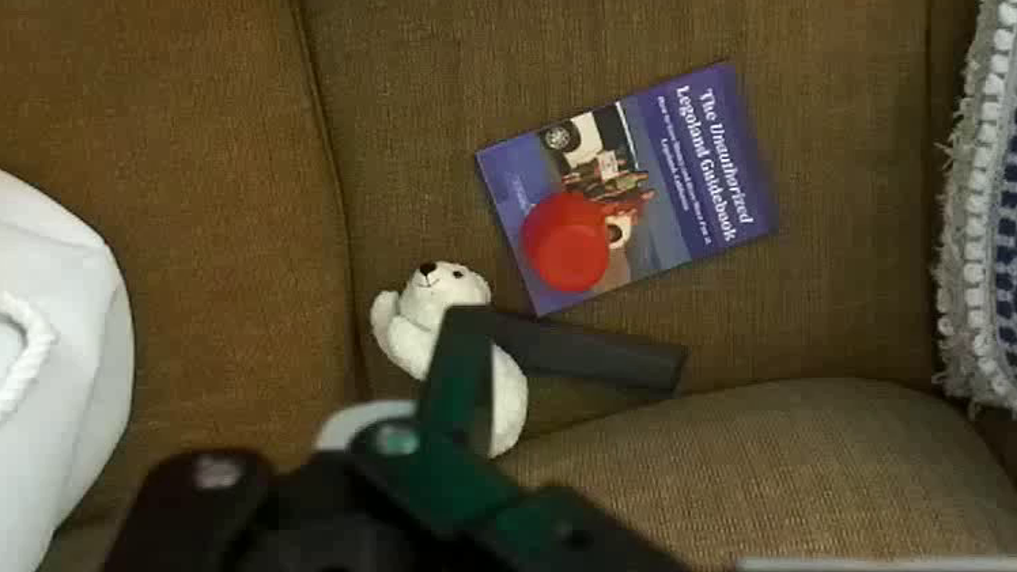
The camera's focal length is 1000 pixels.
Set down on a tray, which would leave more free space on it, the book or the red cup?
Answer: The red cup
From the camera's view, does putting your hand on the left side of the book and pushing move the book toward the plush toy?
Answer: No
At the same distance, could all of the red cup be captured in a frame sized to just contain the book?
Answer: Yes
Which side of the book needs a block so the plush toy can't slide sideways into it, left or right, from the camera's view?
Answer: Left
